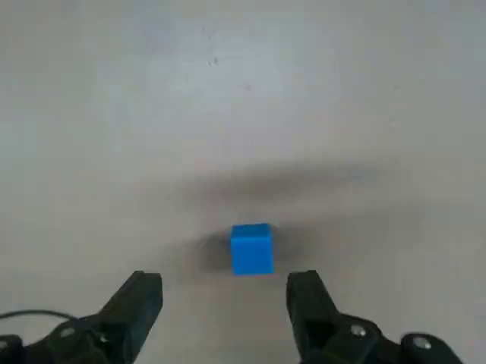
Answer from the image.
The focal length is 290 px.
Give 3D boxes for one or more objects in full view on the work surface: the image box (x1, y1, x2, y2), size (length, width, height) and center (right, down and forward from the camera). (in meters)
- blue cube: [231, 224, 273, 275], [0.037, 0.034, 0.036], [0.008, 0.058, 0.267] m

